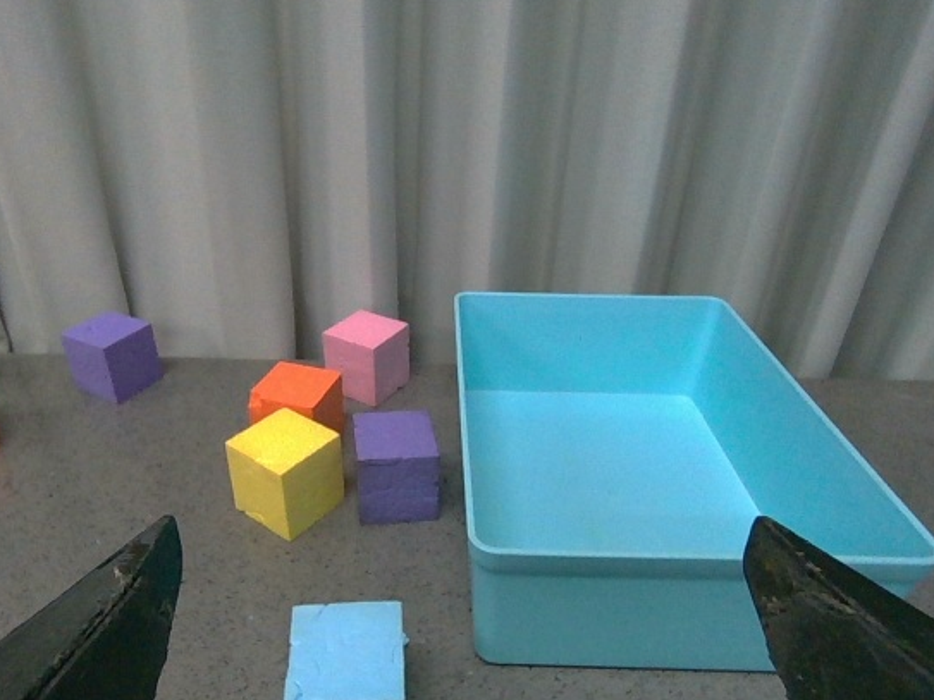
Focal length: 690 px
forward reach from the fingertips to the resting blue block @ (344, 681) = 13 centimetres
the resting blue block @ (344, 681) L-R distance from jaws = 3 centimetres left
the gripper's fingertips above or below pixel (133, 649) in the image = above
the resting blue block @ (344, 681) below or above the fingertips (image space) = below
